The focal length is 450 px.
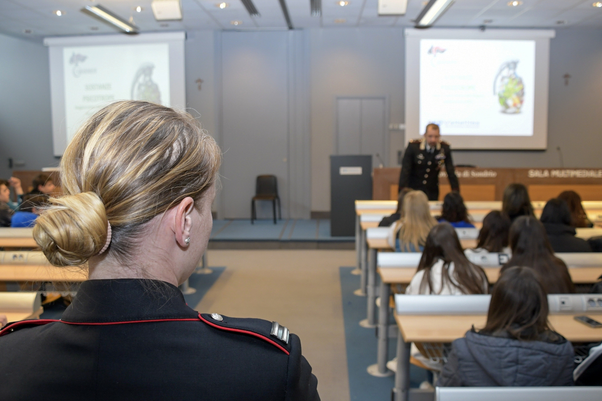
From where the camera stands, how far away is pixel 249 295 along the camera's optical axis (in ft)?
14.0

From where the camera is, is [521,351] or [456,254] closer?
[521,351]

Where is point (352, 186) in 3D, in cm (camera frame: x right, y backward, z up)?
(72, -628, 19)

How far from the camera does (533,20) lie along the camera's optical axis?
7212 mm

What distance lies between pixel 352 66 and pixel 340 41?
1.60ft

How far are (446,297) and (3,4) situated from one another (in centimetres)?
720

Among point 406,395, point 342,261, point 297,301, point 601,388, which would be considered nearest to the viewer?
point 601,388

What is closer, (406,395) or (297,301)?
(406,395)

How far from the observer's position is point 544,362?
143 centimetres

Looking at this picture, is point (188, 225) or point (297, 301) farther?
point (297, 301)

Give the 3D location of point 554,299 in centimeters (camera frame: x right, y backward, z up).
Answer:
(107, -188, -42)

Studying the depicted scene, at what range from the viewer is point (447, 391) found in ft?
3.96

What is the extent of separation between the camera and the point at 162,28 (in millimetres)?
7750

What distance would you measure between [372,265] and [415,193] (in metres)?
0.68

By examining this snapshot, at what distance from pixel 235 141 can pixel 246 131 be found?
0.82ft

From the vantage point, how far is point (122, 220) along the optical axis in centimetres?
55

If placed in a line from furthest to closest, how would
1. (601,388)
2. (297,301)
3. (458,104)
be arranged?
1. (458,104)
2. (297,301)
3. (601,388)

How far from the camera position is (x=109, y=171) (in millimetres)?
542

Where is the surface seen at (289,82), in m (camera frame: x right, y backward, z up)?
(-0.20, -7.92, 2.07)

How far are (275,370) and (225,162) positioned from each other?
7.72 meters

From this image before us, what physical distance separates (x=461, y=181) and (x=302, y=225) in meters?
2.60

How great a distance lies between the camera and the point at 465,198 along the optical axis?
265 inches

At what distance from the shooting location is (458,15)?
6.98 m
